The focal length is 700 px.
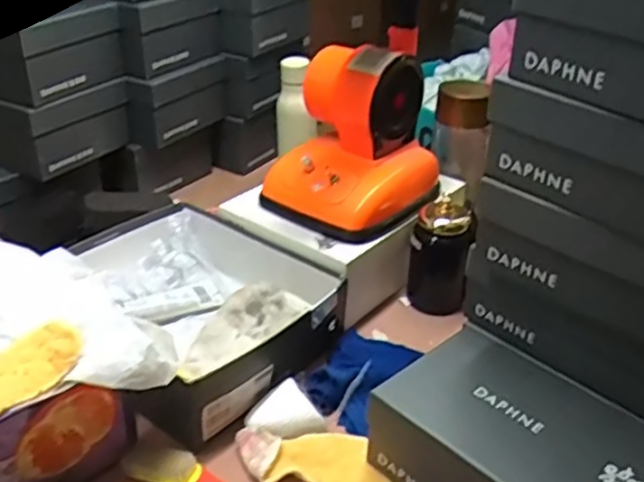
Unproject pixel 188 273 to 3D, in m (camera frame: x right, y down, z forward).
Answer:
(-0.187, 0.046, 0.981)

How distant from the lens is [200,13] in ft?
3.621

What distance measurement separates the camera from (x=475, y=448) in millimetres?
622

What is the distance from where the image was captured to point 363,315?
1028mm

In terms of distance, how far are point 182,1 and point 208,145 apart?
0.273m

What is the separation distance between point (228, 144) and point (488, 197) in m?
0.687

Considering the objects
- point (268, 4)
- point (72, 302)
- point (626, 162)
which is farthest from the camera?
point (268, 4)

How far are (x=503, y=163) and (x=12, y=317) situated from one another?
47.3 cm

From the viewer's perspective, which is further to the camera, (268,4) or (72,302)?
(268,4)

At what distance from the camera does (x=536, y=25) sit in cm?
55.3

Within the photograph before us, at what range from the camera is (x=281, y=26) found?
1193 millimetres

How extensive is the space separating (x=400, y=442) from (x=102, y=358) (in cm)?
28.8

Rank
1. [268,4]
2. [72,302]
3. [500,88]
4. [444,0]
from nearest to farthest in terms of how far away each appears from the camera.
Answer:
1. [500,88]
2. [72,302]
3. [268,4]
4. [444,0]

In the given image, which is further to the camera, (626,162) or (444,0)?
(444,0)

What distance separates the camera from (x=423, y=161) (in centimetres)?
98.4

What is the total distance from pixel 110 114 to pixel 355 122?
16.25 inches

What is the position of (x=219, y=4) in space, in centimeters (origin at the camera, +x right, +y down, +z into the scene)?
(-16.3, -37.8, 111.7)

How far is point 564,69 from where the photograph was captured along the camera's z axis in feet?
1.791

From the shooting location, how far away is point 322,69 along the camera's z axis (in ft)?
2.998

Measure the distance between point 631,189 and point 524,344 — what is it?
234 mm

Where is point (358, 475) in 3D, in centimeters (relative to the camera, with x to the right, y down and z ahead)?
(3.6, 23.5, 70.2)

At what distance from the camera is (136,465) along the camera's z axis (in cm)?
69.1

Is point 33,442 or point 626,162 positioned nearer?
point 626,162
